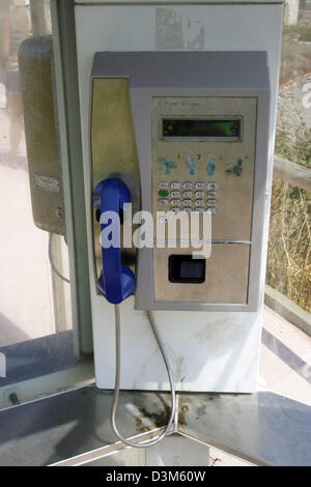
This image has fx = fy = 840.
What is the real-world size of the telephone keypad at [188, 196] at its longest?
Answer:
roughly 10 centimetres
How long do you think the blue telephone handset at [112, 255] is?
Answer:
roughly 21 centimetres
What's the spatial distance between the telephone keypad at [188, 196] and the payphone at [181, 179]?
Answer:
roughly 3 centimetres
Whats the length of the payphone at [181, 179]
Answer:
roughly 65 centimetres
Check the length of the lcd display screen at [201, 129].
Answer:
roughly 13 centimetres
